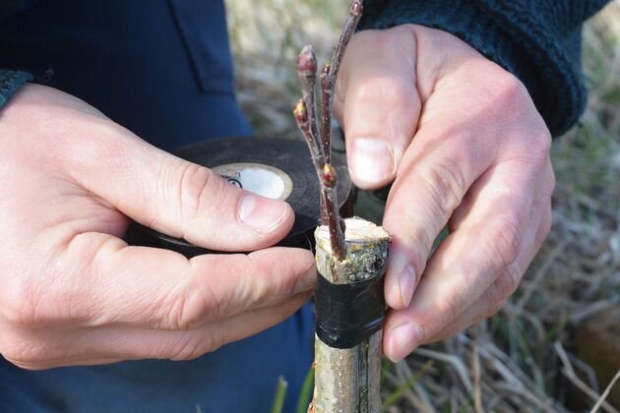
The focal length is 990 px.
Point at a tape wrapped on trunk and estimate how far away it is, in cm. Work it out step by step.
Position in the image: (348, 311)
Edges: (316, 331), (382, 289)
Size in the image = sqrt((382 - 316)^2 + (331 - 289)^2) = 78 px
Physical size ≈ 2.3 cm
Distance = focal length * physical size / size in the image = 990 * 2.3 / 78 = 29.2 cm
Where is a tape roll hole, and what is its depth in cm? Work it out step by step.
Position in the image: (257, 179)
Edges: (213, 168), (291, 188)
Size in the image = sqrt((291 - 213)^2 + (188 - 168)^2) = 81 px
Physical size ≈ 2.8 cm
Distance = focal length * physical size / size in the image = 990 * 2.8 / 81 = 34.2 cm
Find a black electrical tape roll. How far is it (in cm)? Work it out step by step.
Position in the image: (271, 159)
Edges: (131, 224), (345, 169)
Size in the image = sqrt((345 - 131)^2 + (224 - 169)^2) = 221 px
Physical size ≈ 7.9 cm
Distance = focal length * physical size / size in the image = 990 * 7.9 / 221 = 35.4 cm
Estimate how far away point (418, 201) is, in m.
0.32
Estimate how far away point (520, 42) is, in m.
0.38
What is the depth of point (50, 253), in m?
0.29
